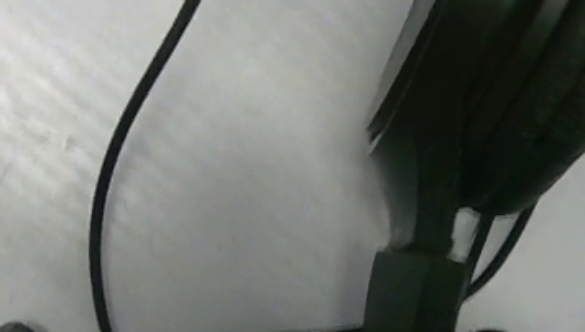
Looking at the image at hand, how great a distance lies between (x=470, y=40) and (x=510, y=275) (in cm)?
8.5

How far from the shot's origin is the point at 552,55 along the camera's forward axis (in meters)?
0.090

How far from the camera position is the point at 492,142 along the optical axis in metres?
0.097

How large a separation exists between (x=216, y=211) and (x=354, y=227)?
0.099 ft

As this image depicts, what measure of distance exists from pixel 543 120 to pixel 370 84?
0.069 metres

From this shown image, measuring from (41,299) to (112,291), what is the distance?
0.57 inches

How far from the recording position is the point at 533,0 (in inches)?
3.55

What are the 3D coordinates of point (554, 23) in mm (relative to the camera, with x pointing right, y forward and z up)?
(32, 90, 17)

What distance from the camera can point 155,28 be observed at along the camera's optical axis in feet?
0.499

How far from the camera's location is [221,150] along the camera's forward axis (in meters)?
0.152

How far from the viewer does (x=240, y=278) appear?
151 millimetres

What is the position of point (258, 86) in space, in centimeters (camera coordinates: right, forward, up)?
(-0.7, 15.5, 1.7)

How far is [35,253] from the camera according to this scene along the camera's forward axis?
0.144m

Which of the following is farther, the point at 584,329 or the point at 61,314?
the point at 584,329

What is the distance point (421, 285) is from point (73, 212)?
78 millimetres

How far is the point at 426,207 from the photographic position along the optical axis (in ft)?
0.330

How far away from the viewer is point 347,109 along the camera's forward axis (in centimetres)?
15.8

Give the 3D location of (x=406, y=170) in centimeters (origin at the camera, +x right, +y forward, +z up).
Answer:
(1.6, 10.2, -0.1)
